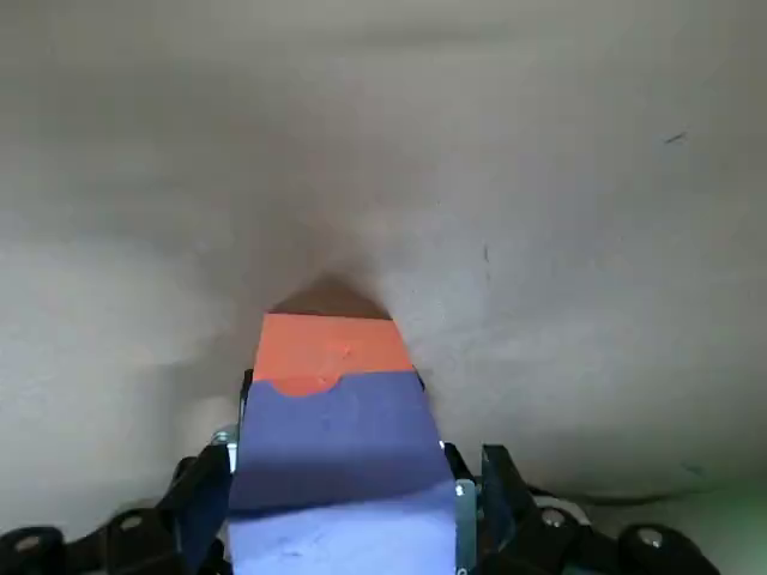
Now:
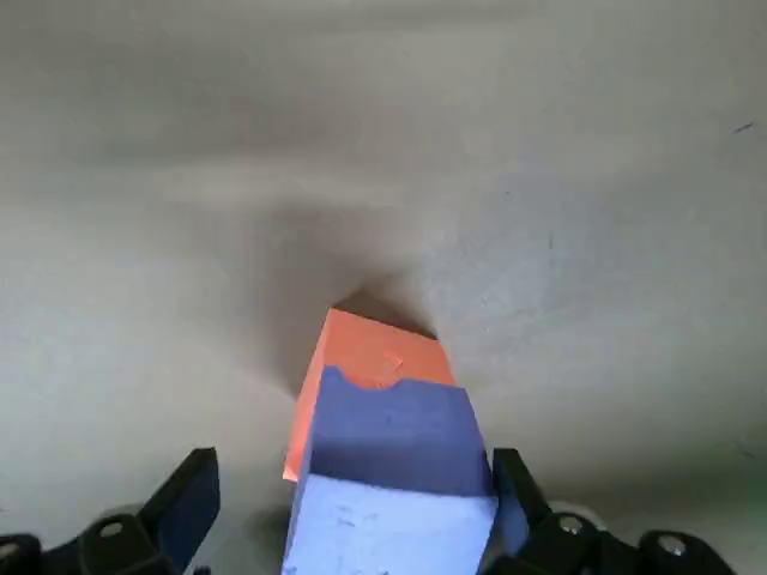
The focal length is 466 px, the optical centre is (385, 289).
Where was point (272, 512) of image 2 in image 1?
hidden
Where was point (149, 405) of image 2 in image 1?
[47, 435]
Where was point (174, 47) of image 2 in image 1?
[62, 35]
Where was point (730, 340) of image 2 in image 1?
[670, 354]
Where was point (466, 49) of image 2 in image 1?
[389, 49]
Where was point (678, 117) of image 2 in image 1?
[611, 126]
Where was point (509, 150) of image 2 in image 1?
[439, 156]
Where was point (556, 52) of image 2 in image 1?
[484, 54]
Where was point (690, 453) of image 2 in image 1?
[635, 470]
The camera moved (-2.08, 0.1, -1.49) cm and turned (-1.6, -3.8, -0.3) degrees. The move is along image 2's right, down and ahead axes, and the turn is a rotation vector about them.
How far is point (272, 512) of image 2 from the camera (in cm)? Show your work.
Same point in image 1: hidden, so can't triangulate
Estimated depth ≈ 28.0 cm
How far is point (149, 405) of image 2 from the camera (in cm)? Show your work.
Same point in image 1: (47, 435)
Lens distortion: small
Corrected for the turn = (47, 435) rotated by (1.6, 3.8, 0.3) degrees = (94, 413)
Parallax in x = 94 − 149 = -55 px
Pixels from centre = 94 − 385 = -291 px
Depth = (focal length × move right − pixels from centre × move ahead) ÷ parallax = (466 × (-2.08) − (-291) × (-1.49)) ÷ (-55) = (-969.28 − 433.59) ÷ (-55) = -1402.87 ÷ (-55) = 25.5 cm
